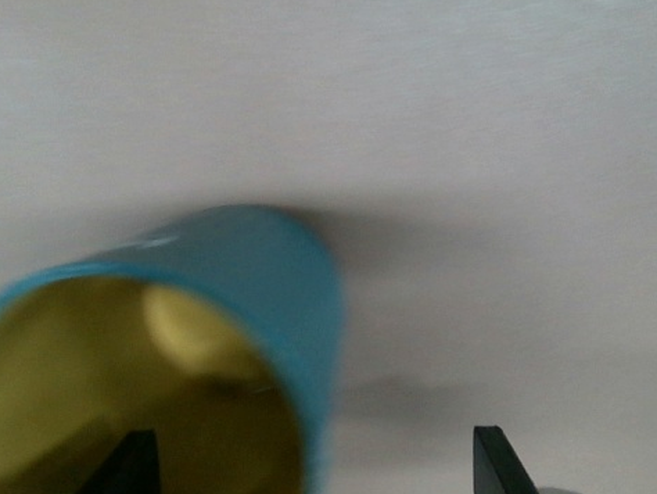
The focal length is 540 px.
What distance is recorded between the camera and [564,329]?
0.623 feet

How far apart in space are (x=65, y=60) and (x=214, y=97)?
5.2 centimetres

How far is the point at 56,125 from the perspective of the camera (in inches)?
7.50

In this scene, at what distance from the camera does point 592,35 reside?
167 millimetres

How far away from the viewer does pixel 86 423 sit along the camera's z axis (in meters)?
0.16

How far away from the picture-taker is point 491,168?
7.06 inches

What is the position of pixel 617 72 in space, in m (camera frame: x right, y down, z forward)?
(0.094, -0.056, 0.169)

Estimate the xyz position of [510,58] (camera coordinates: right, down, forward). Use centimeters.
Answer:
(5.9, -6.1, 17.1)

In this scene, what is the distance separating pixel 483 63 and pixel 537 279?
0.08 metres

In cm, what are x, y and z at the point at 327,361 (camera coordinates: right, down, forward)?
(0.0, 3.4, 15.8)

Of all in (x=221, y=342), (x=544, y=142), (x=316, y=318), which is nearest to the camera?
(x=316, y=318)

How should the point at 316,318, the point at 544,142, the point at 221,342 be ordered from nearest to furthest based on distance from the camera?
the point at 316,318 < the point at 544,142 < the point at 221,342

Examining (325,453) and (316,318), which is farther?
(325,453)

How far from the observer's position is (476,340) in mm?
194

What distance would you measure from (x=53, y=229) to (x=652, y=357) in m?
0.22

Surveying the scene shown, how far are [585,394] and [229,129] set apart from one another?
161 millimetres

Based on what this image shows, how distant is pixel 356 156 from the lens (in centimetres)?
18.3

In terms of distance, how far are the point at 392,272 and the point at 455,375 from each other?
46mm

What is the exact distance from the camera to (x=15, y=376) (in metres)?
0.14

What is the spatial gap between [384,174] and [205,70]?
2.74 inches

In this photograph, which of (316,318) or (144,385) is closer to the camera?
(316,318)

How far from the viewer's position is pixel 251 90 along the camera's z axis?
181 mm
